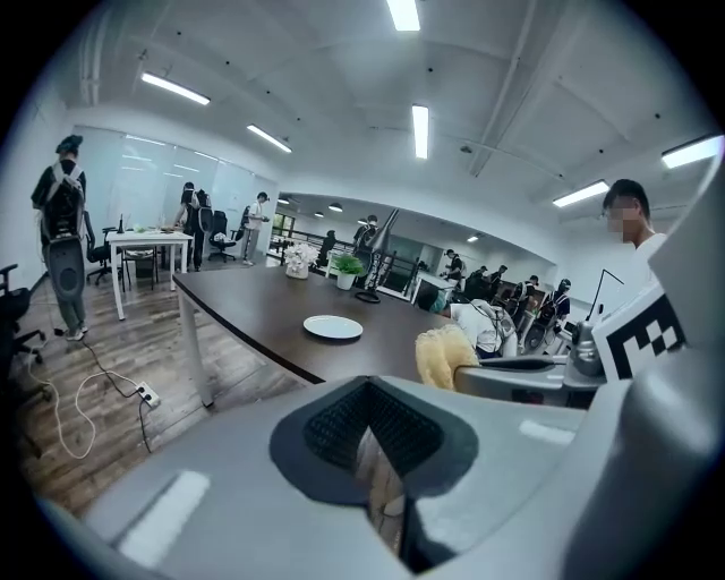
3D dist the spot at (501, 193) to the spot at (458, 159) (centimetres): 115
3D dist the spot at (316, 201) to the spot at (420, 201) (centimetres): 285
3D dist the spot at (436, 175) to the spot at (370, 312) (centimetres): 378
